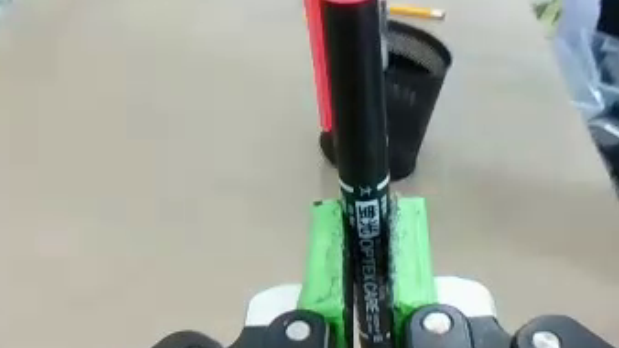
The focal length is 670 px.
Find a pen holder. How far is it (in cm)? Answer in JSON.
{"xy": [409, 90], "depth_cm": 45.6}
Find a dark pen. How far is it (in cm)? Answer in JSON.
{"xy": [356, 138], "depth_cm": 11.7}
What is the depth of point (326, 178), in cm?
49.1
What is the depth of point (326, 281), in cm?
11.6
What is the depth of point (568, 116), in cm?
65.7
